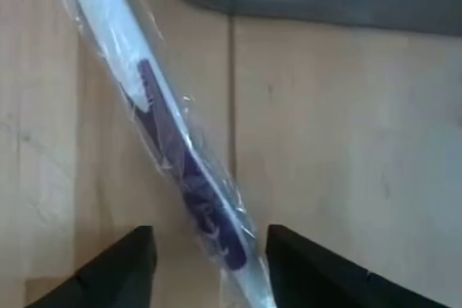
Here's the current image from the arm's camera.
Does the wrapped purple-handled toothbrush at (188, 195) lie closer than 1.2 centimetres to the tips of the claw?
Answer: No
